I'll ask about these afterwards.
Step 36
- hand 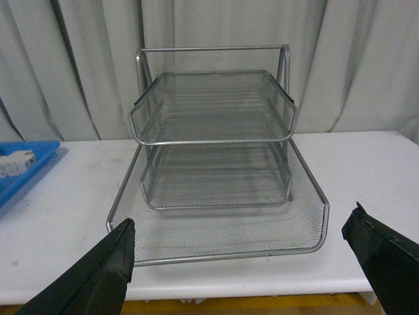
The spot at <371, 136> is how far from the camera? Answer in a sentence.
In camera coordinates, the spot at <371, 136> has a depth of 703 millimetres.
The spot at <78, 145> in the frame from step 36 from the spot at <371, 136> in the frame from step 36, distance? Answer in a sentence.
The spot at <78, 145> in the frame from step 36 and the spot at <371, 136> in the frame from step 36 sit about 798 millimetres from each other.
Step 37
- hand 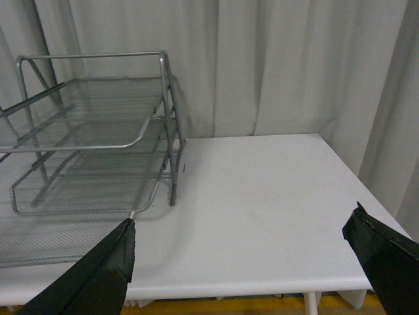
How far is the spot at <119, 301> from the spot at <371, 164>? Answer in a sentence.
The distance separating the spot at <119, 301> and the spot at <371, 164> is roughly 826 millimetres.
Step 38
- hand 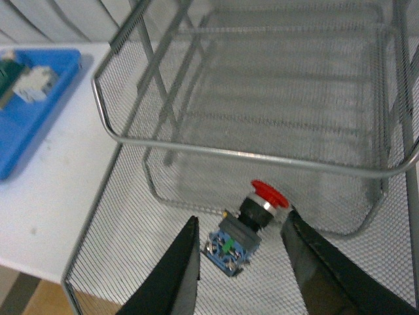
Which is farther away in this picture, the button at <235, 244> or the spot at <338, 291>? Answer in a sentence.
Out of the button at <235, 244> and the spot at <338, 291>, the one further from the camera is the button at <235, 244>.
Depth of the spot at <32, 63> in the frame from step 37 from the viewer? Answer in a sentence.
The distance from the camera to the spot at <32, 63> in the frame from step 37 is 511 millimetres.
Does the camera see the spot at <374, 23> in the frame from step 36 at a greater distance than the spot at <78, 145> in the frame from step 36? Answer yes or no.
No.
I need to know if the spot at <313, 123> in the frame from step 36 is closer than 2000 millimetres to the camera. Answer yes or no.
Yes.
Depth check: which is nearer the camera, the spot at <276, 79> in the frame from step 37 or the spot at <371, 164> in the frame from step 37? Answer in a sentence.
Checking the spot at <276, 79> in the frame from step 37 against the spot at <371, 164> in the frame from step 37, the one with less depth is the spot at <276, 79> in the frame from step 37.
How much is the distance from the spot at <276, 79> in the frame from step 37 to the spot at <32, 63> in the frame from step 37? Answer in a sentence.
The real-world distance between the spot at <276, 79> in the frame from step 37 and the spot at <32, 63> in the frame from step 37 is approximately 533 millimetres.
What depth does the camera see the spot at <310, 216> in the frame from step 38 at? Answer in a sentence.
The spot at <310, 216> in the frame from step 38 is at a depth of 299 millimetres.
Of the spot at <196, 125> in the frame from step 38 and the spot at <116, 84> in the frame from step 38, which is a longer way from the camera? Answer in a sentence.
Comparing how far the spot at <196, 125> in the frame from step 38 and the spot at <116, 84> in the frame from step 38 are from the camera, the farther is the spot at <196, 125> in the frame from step 38.
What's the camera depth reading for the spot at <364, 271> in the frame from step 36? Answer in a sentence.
The range from the camera to the spot at <364, 271> in the frame from step 36 is 92 millimetres.
